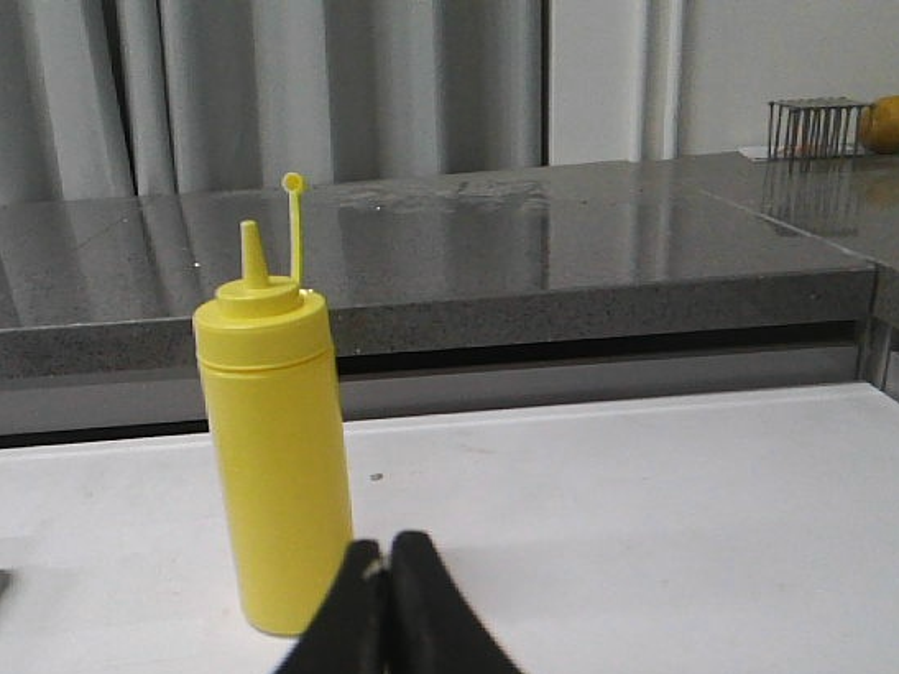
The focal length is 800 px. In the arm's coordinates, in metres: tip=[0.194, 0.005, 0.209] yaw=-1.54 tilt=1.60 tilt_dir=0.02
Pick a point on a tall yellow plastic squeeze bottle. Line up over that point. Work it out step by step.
Tall yellow plastic squeeze bottle: at (263, 329)
Where the gripper would land: below the picture
Gap right in the picture ≈ -0.056 m
Gap up in the picture ≈ 0.222 m
Picture right, in the arm's axes = (cos(yaw), sin(yaw)) = (cos(-1.54), sin(-1.54)) = (0.031, -1.000)
Picture up, in the arm's axes = (-sin(yaw), cos(yaw)) = (1.000, 0.031)
Move = gap right × picture right + gap up × picture up = -0.056 × (0.031, -1.000) + 0.222 × (1.000, 0.031) = (0.220, 0.063) m
Goal = tip + move = (0.194, 0.005) + (0.220, 0.063) = (0.414, 0.068) m
Distance to move = √(0.220² + 0.063²) = 0.229 m
Lined up to begin with (within 0.02 m)? 0.229 ≥ 0.02, so no
